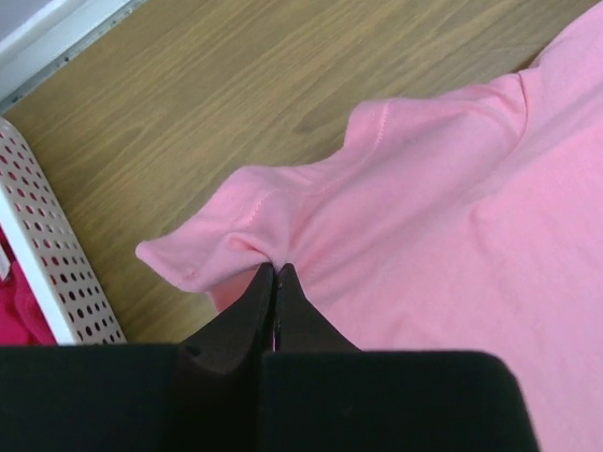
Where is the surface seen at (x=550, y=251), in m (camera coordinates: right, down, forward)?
(0.157, 0.016, 0.266)

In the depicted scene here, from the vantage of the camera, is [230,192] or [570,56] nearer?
[230,192]

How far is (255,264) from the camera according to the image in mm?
180

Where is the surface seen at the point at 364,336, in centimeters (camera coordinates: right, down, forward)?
(3.9, 6.9, 26.2)

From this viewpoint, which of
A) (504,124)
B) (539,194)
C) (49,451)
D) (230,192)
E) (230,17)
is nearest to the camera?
(49,451)

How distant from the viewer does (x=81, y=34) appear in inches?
12.48

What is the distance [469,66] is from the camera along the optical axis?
0.276m

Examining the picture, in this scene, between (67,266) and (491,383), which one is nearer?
(491,383)

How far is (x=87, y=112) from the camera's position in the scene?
297mm

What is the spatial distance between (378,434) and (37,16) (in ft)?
1.259

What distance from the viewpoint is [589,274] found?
266mm

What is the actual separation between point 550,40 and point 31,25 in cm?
36.8

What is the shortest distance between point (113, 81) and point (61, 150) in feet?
0.207

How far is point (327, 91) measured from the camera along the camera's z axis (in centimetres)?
28.4

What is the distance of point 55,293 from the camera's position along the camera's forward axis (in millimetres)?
214

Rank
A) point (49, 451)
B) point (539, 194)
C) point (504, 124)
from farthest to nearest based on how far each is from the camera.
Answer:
point (539, 194), point (504, 124), point (49, 451)

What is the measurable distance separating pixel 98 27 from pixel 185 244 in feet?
0.764

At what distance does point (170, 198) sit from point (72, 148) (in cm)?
8.2

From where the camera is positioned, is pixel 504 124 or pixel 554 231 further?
pixel 554 231

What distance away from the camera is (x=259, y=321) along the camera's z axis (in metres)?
0.093

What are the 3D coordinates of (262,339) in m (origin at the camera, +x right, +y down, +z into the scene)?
(-0.008, 0.022, 0.082)

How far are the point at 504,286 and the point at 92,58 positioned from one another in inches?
12.67

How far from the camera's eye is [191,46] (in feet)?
0.954
